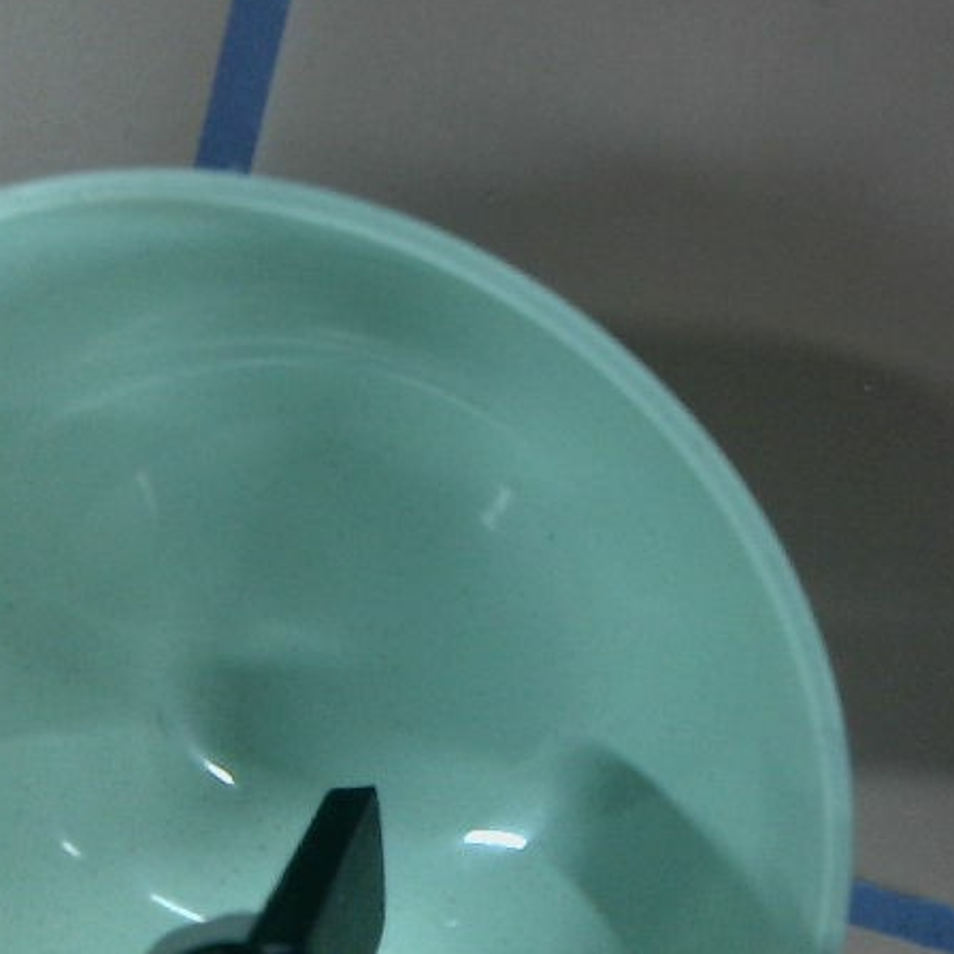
In the image from the wrist camera, what shift lines the gripper up on the green bowl at (297, 505)?
(1) 64 mm left / 47 mm down
(2) 64 mm right / 47 mm down
(3) 64 mm left / 47 mm up
(4) 64 mm right / 47 mm up
(3)
How much does the wrist need to advance for the fingertips to be even with the green bowl at (297, 505)?
13 mm
